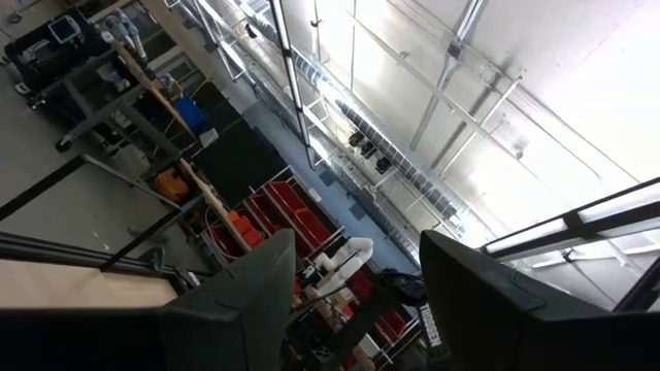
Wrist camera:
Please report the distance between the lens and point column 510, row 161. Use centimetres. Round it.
251 centimetres, roughly.
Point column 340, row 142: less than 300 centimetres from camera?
no
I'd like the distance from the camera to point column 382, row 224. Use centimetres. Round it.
Roughly 458 centimetres from the viewpoint.
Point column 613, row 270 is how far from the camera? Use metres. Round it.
Maybe 2.58 metres.
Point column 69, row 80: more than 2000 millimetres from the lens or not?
yes
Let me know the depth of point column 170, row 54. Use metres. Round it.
Point column 170, row 54 sits about 4.00 metres away.
